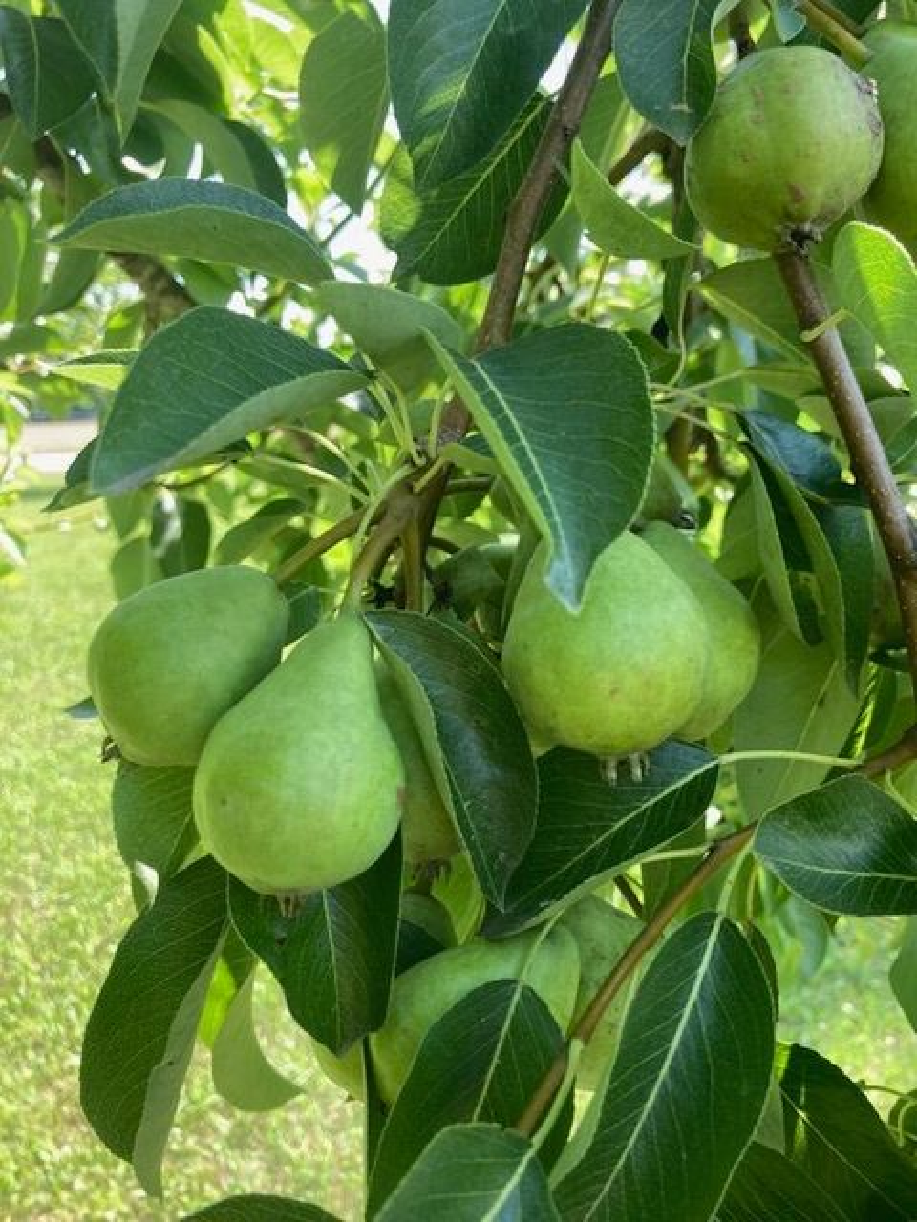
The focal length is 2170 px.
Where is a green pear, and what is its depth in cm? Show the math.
Location: (302, 770)
Opposite edges: (264, 892), (352, 615)
Apparent size = √((352 - 264)² + (892 - 615)²) = 291 px
True size ≈ 7.6 cm
Distance from the camera = focal length · true size / apparent size = 2170 · 7.6 / 291 = 56.7 cm
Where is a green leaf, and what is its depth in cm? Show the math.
Location: (153, 1018)
Opposite edges: (119, 1156), (199, 862)
Apparent size = √((199 - 119)² + (1156 - 862)²) = 305 px
True size ≈ 9.5 cm
Distance from the camera = focal length · true size / apparent size = 2170 · 9.5 / 305 = 67.6 cm
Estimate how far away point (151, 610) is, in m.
0.608
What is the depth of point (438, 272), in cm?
76.4
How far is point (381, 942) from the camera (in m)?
0.614
